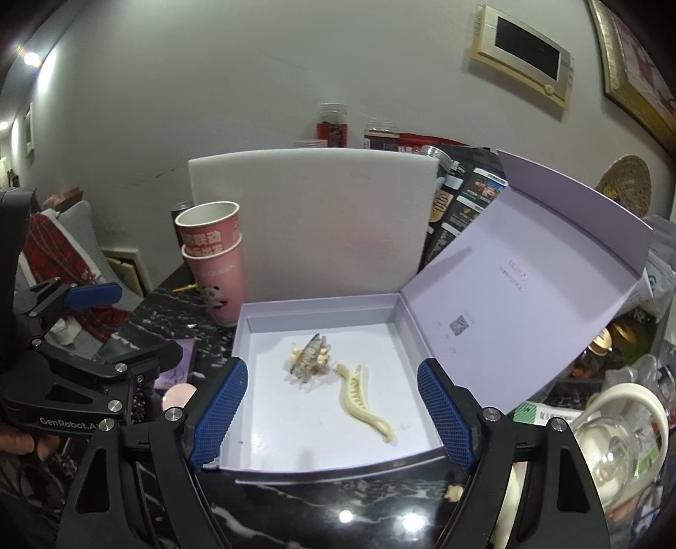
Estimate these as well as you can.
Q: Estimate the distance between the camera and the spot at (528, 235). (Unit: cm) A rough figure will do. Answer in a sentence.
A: The depth at the spot at (528, 235) is 23 cm.
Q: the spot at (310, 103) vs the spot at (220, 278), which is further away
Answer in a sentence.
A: Of the spot at (310, 103) and the spot at (220, 278), the more distant from the viewpoint is the spot at (310, 103).
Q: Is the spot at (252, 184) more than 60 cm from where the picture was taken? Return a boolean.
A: false
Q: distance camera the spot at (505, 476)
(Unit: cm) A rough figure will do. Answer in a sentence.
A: The spot at (505, 476) lies at roughly 4 cm from the camera.
